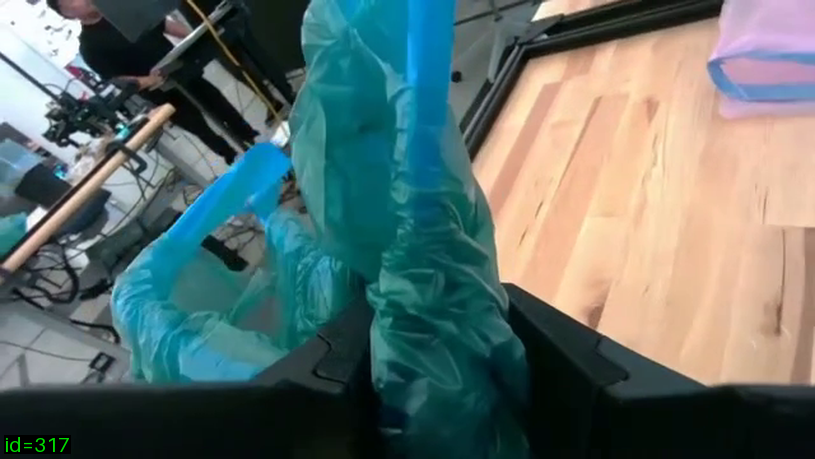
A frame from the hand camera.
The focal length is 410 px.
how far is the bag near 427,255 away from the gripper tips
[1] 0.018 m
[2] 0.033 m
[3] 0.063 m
2
